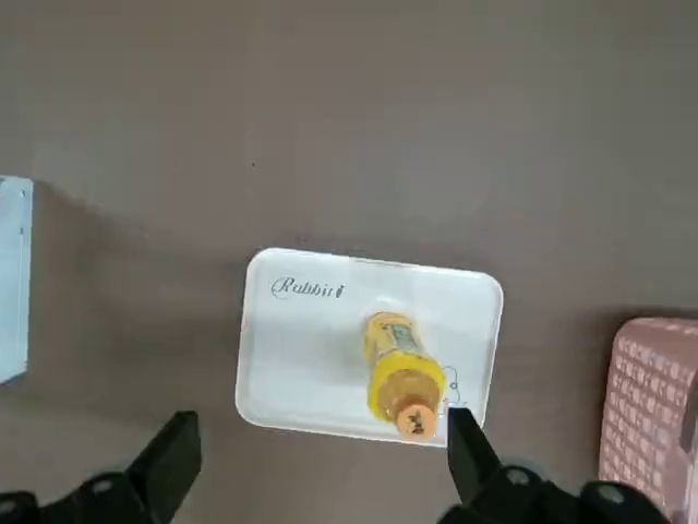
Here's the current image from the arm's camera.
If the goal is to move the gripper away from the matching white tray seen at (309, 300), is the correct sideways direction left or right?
Right.
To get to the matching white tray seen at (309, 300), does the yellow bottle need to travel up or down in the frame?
Up.
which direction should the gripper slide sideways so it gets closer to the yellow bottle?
Right.
